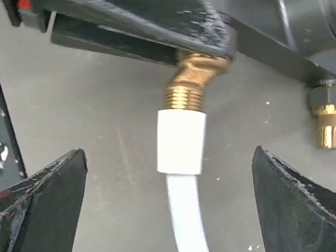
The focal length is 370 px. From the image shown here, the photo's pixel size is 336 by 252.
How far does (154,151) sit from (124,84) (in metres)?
0.058

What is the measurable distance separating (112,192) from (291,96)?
16.0 centimetres

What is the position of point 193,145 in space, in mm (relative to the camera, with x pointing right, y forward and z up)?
(12, 167, -9)

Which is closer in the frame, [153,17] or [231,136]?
[153,17]

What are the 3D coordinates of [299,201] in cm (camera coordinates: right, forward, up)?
(3.4, 9.5, -2.0)

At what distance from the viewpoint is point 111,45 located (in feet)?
0.606

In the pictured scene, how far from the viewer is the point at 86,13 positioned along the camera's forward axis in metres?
0.140

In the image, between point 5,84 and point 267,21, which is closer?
point 267,21

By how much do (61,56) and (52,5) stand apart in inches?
6.18

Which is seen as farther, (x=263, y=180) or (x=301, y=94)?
(x=301, y=94)

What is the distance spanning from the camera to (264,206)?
0.130 m

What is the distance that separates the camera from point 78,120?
280 mm

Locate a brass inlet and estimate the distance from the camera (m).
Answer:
[193, 82], 0.168 m

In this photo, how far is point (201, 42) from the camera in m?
0.156

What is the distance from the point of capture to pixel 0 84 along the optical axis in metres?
0.284

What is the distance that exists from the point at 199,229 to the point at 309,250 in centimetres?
8.6

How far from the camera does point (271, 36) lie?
0.658 feet

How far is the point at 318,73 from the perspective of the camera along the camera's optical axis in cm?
25.6
